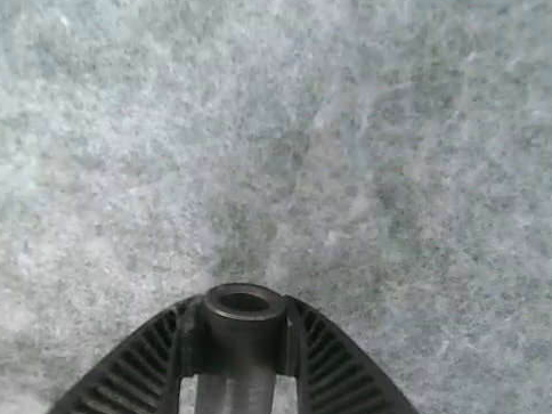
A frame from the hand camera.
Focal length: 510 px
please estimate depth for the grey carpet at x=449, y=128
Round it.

5 in.

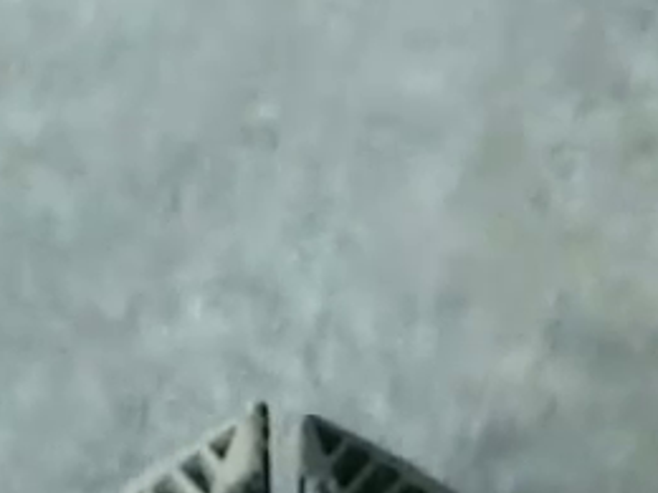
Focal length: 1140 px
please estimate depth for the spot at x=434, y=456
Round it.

8 in.

